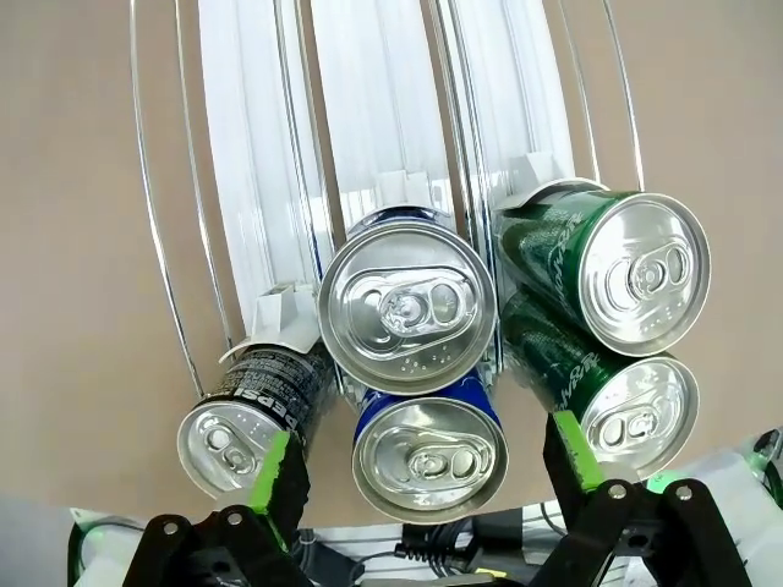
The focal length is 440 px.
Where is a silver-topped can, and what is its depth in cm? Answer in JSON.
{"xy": [406, 299], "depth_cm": 12.3}
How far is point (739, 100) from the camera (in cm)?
22.9
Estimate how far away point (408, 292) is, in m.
0.122
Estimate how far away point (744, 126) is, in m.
0.233
